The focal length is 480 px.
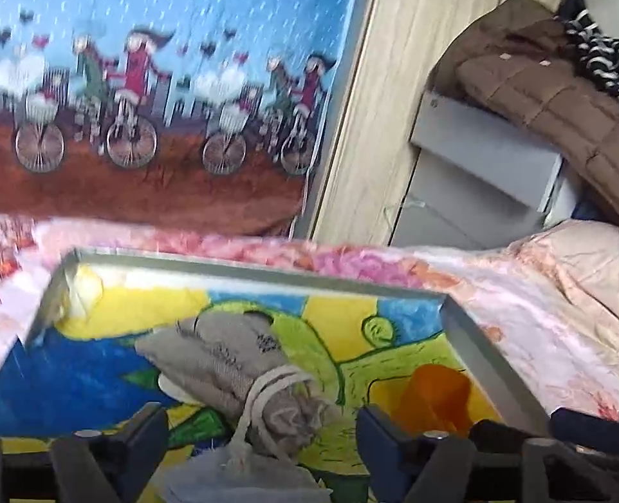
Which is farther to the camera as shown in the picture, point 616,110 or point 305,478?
point 616,110

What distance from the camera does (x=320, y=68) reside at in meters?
0.97

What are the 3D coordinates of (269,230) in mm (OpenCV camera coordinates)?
(-90, -49, 1103)

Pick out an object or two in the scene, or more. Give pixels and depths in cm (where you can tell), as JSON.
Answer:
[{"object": "brown jacket", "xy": [572, 105], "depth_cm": 73.4}, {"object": "beige drawstring pouch", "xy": [244, 363]}, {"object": "blue curtain", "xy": [103, 15], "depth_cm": 69.9}, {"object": "shallow tray", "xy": [257, 271], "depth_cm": 41.4}, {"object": "pale cloth", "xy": [251, 489], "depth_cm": 20.3}, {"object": "grey box", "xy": [482, 163], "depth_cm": 90.4}]

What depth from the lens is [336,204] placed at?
1.15 m

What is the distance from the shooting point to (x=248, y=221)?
105.8 centimetres

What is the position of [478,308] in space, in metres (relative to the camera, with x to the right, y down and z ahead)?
(0.184, 0.059, 0.499)

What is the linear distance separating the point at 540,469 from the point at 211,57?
2.909 ft

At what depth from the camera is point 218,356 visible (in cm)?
29.2

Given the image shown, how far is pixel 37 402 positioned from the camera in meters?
0.22

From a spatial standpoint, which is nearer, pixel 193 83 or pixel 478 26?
pixel 193 83

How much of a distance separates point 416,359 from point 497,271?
0.918 ft

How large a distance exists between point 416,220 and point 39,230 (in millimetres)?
892

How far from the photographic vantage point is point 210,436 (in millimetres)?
262

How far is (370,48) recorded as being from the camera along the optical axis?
0.99m

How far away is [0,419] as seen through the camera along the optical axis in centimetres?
18.7

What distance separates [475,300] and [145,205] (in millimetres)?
663
